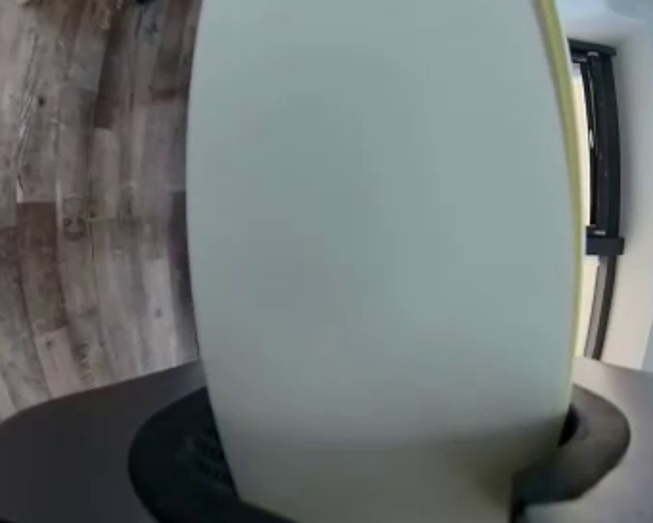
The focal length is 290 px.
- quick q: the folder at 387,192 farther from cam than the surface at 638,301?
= No
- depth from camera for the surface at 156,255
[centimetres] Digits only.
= 99.7
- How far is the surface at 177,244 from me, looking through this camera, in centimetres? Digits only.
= 109.7
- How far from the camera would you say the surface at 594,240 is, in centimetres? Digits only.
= 87.5
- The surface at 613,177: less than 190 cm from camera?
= Yes
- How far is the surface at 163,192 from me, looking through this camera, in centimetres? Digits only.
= 97.6
